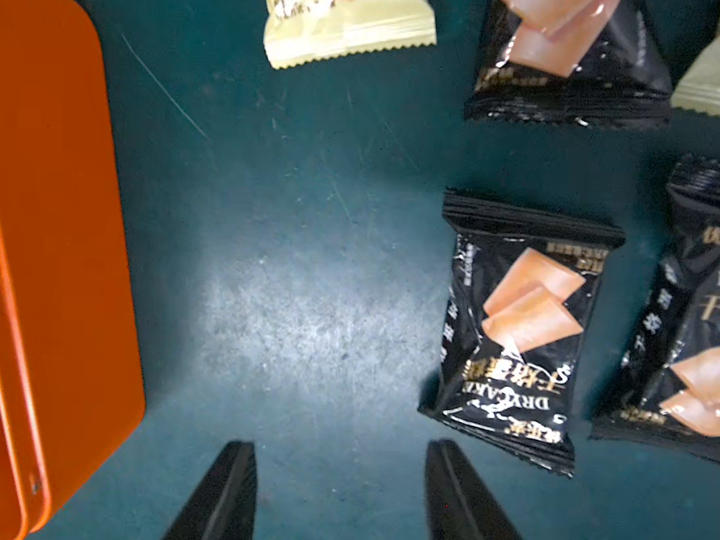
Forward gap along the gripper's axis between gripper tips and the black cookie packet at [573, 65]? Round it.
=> Looks like 0.06 meters.
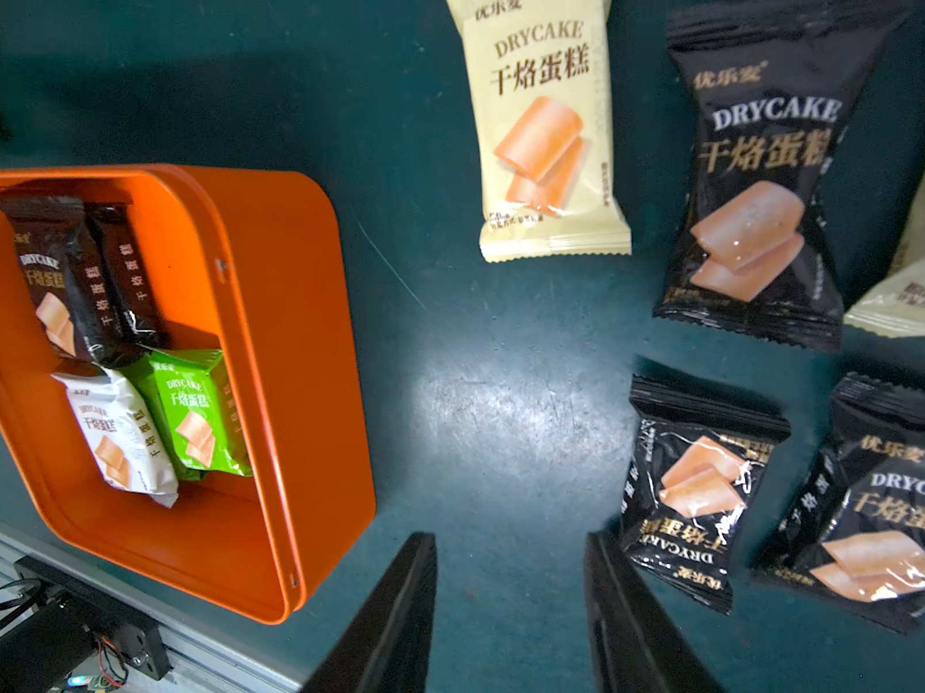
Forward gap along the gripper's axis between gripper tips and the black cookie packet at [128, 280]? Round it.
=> Looks like 0.14 meters.
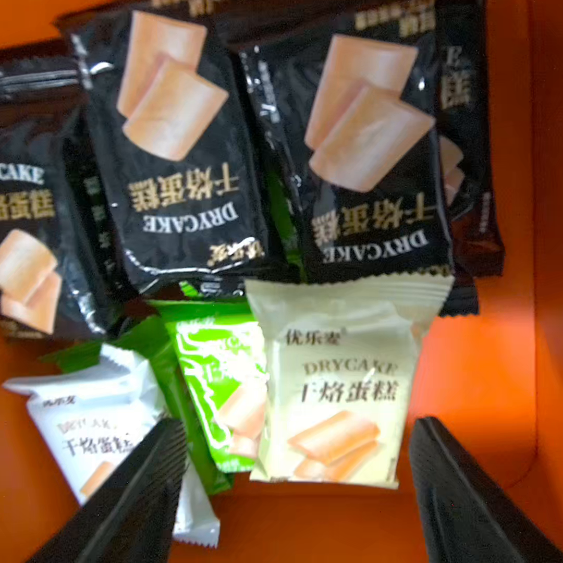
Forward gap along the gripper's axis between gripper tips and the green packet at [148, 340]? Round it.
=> Looks like 0.04 meters.
